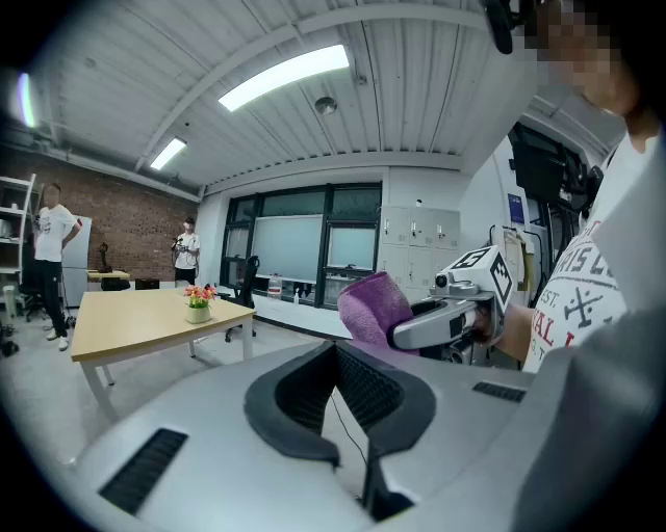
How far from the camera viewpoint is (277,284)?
2.89 metres

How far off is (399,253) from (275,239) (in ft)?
8.12

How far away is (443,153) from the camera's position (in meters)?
1.82

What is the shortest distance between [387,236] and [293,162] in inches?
88.14

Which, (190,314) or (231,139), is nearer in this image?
(190,314)

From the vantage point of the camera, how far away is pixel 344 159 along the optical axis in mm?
2295

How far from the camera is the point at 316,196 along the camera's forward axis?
2967mm

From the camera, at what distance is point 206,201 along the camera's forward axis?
3449 mm

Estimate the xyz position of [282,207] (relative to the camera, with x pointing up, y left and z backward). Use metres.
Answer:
(1.256, 1.100, -3.200)

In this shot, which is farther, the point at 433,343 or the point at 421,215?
the point at 421,215

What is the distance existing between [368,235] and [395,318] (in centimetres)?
260.5

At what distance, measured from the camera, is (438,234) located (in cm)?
158.2

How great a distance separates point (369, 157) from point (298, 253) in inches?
83.01

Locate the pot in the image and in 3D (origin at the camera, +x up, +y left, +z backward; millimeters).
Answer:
(199, 311), at (-246, 711, -668)

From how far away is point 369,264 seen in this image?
2.61 metres

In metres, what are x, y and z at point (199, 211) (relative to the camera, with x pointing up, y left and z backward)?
(1.525, 3.792, -3.525)

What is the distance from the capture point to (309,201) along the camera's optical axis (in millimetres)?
3010

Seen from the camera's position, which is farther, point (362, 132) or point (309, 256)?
point (309, 256)
